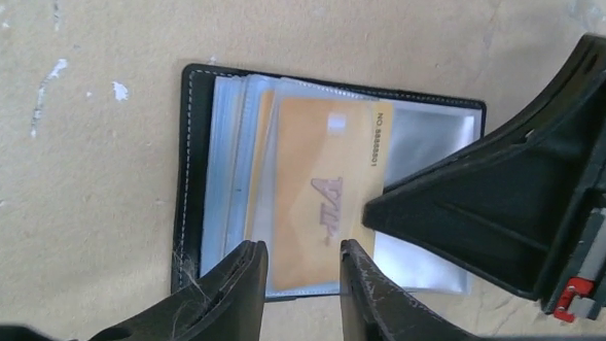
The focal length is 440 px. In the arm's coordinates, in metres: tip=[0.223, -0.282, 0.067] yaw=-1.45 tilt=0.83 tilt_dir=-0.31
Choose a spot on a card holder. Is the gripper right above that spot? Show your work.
Card holder: at (201, 73)
Spot straight below the gripper: (257, 220)
Error right in the picture ≈ -0.024 m
Error up in the picture ≈ 0.062 m
Picture right, in the arm's axes = (cos(yaw), sin(yaw)) = (cos(-1.45), sin(-1.45)) = (0.121, -0.993)
Picture up, in the arm's axes = (-sin(yaw), cos(yaw)) = (0.993, 0.121)
Move = error right × picture right + error up × picture up = -0.024 × (0.121, -0.993) + 0.062 × (0.993, 0.121) = (0.059, 0.031) m
Goal = tip + move = (0.223, -0.282) + (0.059, 0.031) = (0.282, -0.251) m
Distance to move = √(0.059² + 0.031²) = 0.067 m
Lined up (within 0.02 m)? 0.067 ≥ 0.02, so no
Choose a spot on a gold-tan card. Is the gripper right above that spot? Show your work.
Gold-tan card: at (334, 132)
Spot straight below the gripper: (257, 220)
Error right in the picture ≈ 0.037 m
Error up in the picture ≈ 0.040 m
Picture right, in the arm's axes = (cos(yaw), sin(yaw)) = (cos(-1.45), sin(-1.45)) = (0.121, -0.993)
Picture up, in the arm's axes = (-sin(yaw), cos(yaw)) = (0.993, 0.121)
Move = error right × picture right + error up × picture up = 0.037 × (0.121, -0.993) + 0.040 × (0.993, 0.121) = (0.044, -0.032) m
Goal = tip + move = (0.223, -0.282) + (0.044, -0.032) = (0.267, -0.314) m
Distance to move = √(0.044² + (-0.032)²) = 0.054 m
Lined up (within 0.02 m)? 0.054 ≥ 0.02, so no
